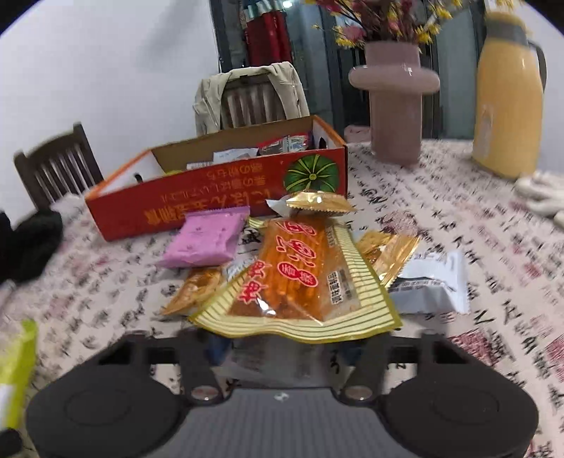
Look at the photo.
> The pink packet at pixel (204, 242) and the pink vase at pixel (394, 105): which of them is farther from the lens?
the pink vase
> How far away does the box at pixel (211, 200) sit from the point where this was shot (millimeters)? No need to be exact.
around 274 mm
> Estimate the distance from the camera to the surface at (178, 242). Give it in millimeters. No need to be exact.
around 235 mm
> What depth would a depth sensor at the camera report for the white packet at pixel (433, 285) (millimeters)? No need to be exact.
around 144 mm
